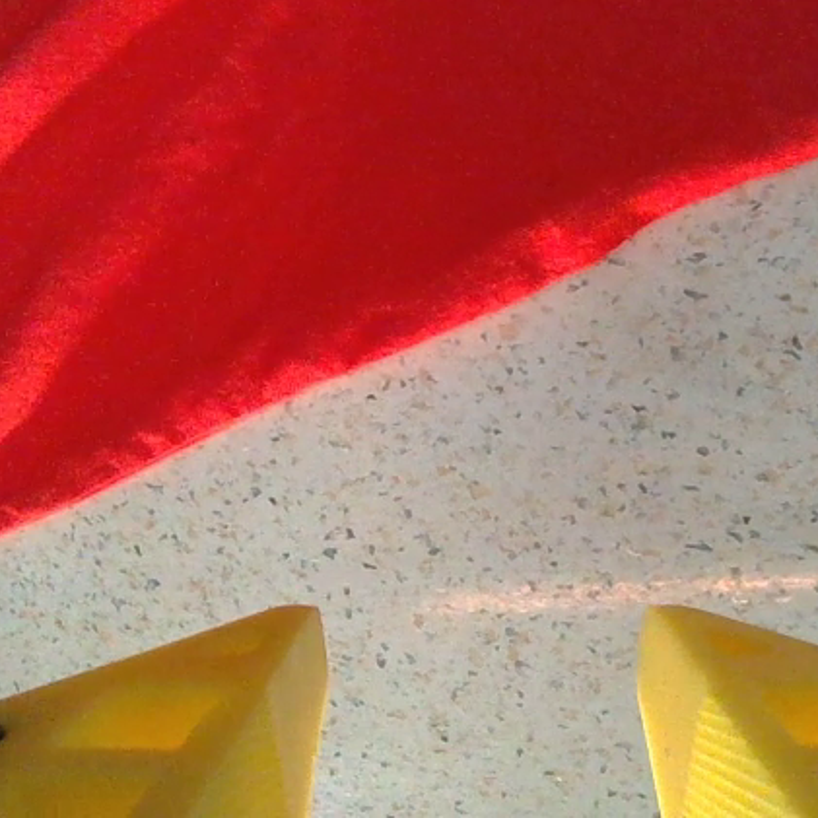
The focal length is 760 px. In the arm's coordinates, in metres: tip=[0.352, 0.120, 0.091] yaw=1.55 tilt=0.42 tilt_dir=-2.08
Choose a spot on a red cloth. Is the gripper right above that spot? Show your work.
Red cloth: pixel (191, 148)
Going straight down, the gripper lands at: (614, 427)
Error right in the image ≈ -0.103 m
Error up in the image ≈ 0.060 m
Image right, in the arm's axes = (cos(yaw), sin(yaw)) = (cos(1.55), sin(1.55)) = (0.021, 1.000)
Image up, in the arm's axes = (-sin(yaw), cos(yaw)) = (-1.000, 0.021)
Move = error right · image right + error up · image up = -0.103 · (0.021, 1.000) + 0.060 · (-1.000, 0.021) = (-0.062, -0.102) m
Target = tip + move = (0.352, 0.120) + (-0.062, -0.102) = (0.290, 0.018) m
Length of the move = √((-0.062)² + (-0.102)²) = 0.119 m
Lined up (within 0.02 m)? 0.119 ≥ 0.02, so no
